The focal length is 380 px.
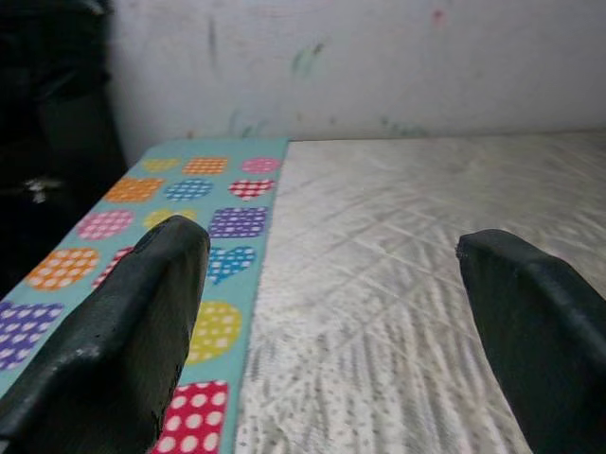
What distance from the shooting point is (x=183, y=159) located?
1.238m

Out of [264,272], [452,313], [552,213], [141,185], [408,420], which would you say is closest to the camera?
[408,420]

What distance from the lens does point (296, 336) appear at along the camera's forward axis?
61.5 cm

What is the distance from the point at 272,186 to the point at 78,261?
503mm

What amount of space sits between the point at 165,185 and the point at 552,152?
3.880 ft

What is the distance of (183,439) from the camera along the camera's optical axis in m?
0.478

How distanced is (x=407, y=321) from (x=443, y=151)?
0.781 m

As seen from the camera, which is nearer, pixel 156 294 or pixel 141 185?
pixel 156 294

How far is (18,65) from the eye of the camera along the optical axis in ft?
3.090

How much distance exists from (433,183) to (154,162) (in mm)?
856

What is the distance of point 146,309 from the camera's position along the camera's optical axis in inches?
2.47

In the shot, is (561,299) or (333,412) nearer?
(561,299)

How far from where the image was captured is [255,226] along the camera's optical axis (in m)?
0.897

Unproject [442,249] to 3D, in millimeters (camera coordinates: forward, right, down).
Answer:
(790, 283, 55)

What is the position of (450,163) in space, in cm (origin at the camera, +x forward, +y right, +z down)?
(116.6, 44.2, -18.2)

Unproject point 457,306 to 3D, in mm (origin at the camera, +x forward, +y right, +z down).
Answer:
(650, 259, 143)

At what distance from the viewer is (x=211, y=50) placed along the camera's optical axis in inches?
49.93

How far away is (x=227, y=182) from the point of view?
109.7 cm

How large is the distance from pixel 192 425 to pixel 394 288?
39.3cm

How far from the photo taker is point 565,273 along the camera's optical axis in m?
0.072

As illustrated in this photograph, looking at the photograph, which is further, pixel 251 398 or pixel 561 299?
pixel 251 398

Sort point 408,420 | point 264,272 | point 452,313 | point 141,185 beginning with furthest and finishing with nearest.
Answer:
point 141,185 > point 264,272 > point 452,313 > point 408,420

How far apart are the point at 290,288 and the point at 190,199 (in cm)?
45.2
